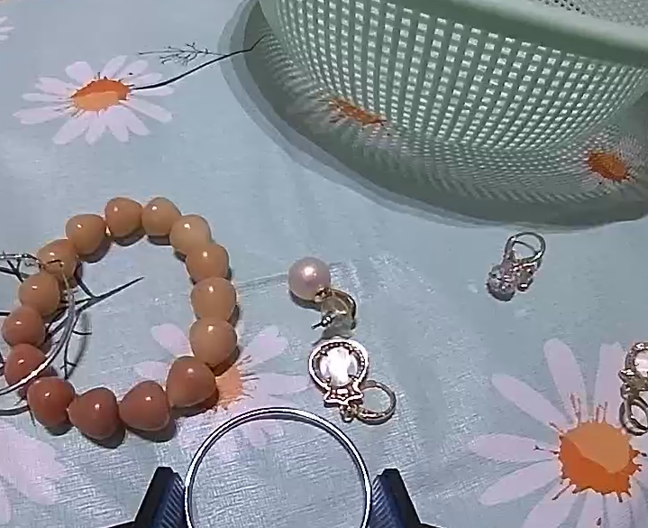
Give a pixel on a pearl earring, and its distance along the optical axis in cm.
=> column 316, row 291, 15.2 centimetres
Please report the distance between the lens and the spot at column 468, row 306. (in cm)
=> approx. 15.5 centimetres
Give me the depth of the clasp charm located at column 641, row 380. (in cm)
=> approx. 14.4 centimetres
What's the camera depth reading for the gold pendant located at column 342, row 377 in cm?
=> approx. 13.9 centimetres
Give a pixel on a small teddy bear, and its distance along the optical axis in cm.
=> not found
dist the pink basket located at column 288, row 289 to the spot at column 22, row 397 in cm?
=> pink basket not found
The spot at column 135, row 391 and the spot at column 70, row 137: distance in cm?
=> approx. 10.8 centimetres
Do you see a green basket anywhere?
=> yes
